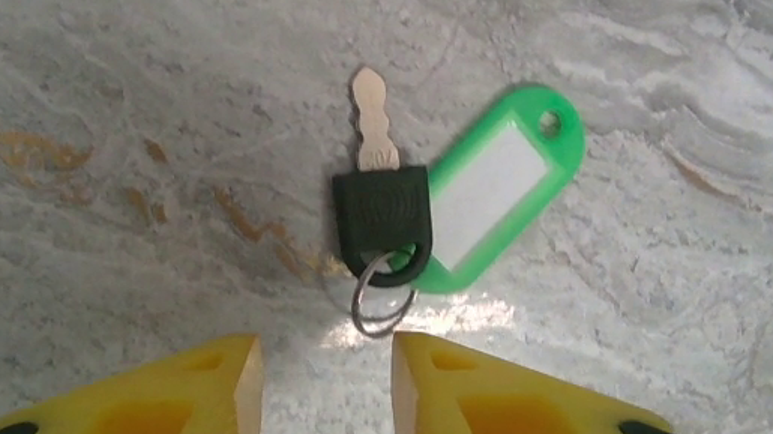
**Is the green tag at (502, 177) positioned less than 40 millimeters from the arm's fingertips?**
no

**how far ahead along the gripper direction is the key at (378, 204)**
25 millimeters

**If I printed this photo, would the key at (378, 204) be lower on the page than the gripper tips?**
no

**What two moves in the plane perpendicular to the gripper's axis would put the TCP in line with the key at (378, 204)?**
10 millimeters to the right and 15 millimeters up

